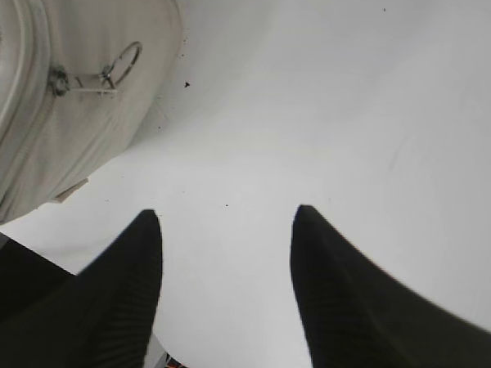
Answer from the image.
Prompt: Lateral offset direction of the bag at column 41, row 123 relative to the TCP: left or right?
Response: Left.

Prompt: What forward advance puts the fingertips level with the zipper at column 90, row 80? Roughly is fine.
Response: 7 cm.

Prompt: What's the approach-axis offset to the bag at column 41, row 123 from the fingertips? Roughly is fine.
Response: 5 cm.

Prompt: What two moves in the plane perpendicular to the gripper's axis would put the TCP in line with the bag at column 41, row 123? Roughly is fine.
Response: Left: 7 cm, up: 2 cm.

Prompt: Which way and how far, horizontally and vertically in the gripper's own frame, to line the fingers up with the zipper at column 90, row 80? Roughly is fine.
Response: Left: 6 cm, up: 3 cm.

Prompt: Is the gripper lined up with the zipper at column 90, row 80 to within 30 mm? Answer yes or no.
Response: No.

